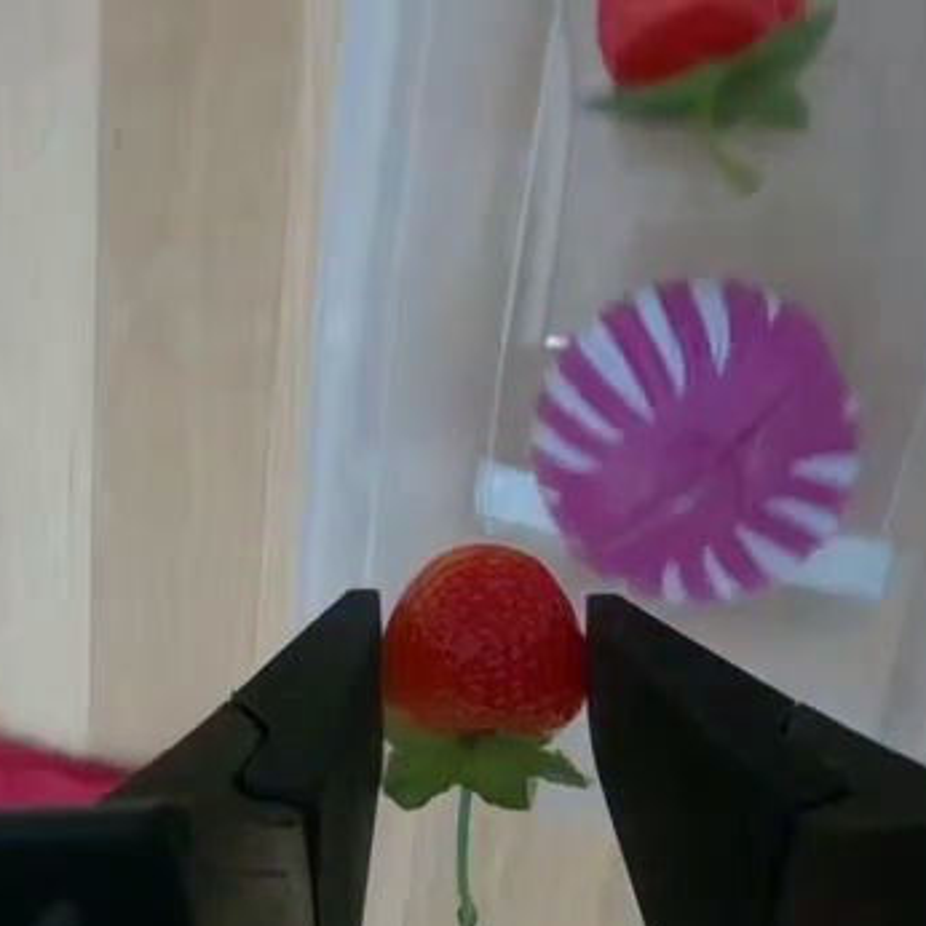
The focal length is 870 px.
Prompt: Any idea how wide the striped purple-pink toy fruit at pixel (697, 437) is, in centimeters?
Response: 4.9 centimeters

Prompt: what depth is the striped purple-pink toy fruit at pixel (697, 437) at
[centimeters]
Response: That's 13.0 centimeters.

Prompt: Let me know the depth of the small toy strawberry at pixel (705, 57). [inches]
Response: Around 5.4 inches.

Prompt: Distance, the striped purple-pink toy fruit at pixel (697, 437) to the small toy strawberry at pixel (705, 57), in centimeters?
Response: I'd say 6.2 centimeters.

